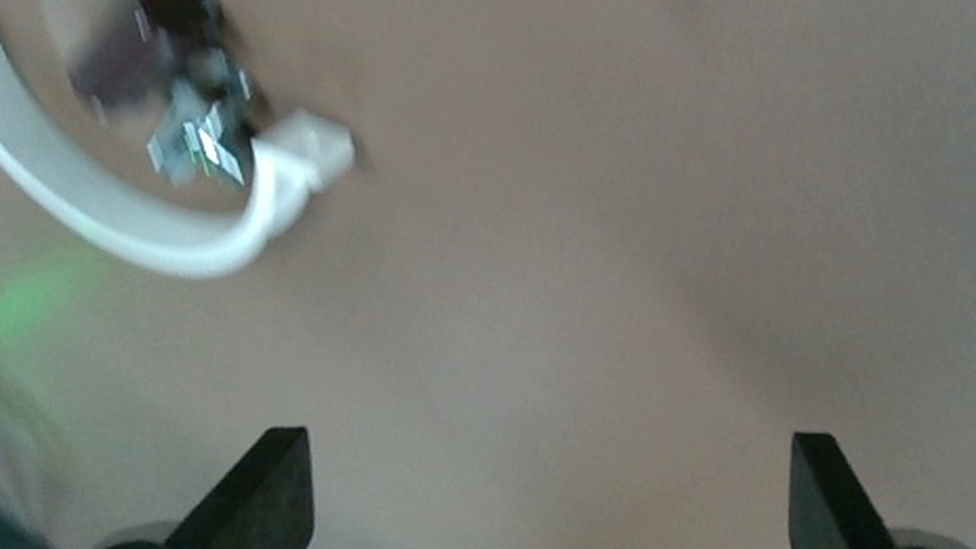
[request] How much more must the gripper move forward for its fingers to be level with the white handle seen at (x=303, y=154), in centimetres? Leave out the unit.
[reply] 13.7
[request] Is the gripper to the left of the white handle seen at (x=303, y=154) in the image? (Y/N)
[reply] N
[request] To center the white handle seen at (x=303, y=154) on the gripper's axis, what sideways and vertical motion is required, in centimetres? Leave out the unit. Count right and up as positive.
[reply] (-9.8, 5.6)
